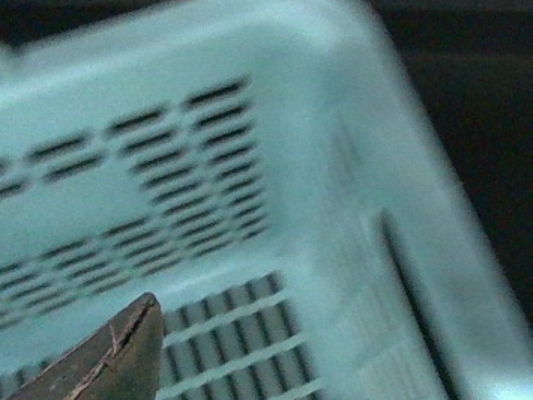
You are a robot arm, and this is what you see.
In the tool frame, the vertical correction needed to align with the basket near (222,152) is 4.9 cm down.
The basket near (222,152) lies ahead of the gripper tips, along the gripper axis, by 15.8 cm.
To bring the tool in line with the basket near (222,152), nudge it left.
